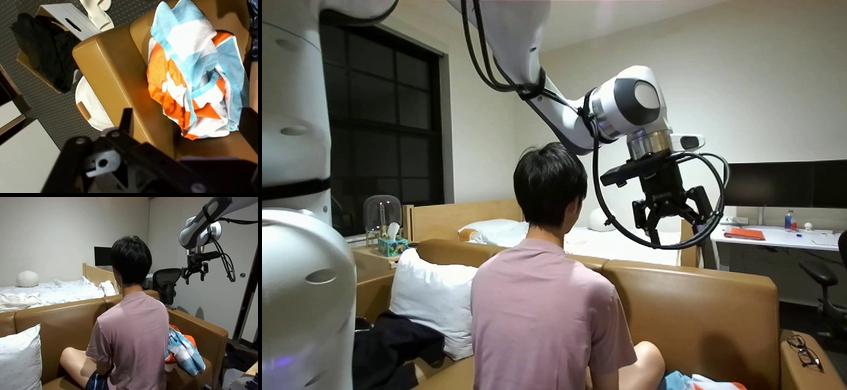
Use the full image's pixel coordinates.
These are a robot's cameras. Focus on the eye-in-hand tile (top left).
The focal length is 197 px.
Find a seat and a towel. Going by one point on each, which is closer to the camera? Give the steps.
Seat: at (214, 147), depth: about 73.5 cm
Towel: at (193, 74), depth: about 64.8 cm
Compare the depths: 64.8 < 73.5
Answer: towel
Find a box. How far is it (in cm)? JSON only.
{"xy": [77, 20], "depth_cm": 112.4}
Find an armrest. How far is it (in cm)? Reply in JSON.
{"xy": [112, 64], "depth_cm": 57.7}
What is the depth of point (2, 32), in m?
1.43
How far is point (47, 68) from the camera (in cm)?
111.9
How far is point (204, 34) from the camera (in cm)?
60.4
